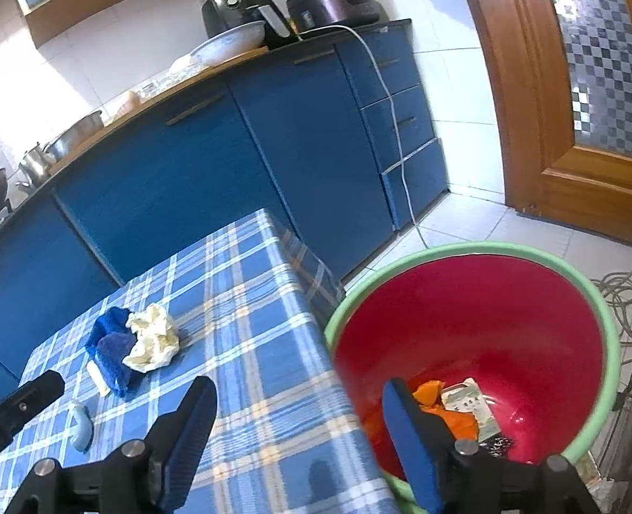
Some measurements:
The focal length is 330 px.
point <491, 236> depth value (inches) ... 42.7
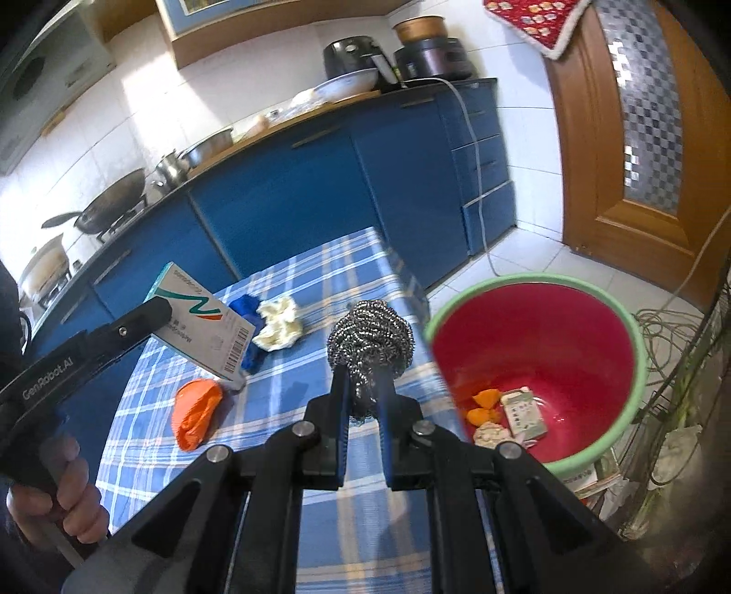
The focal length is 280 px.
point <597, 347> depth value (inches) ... 10.1
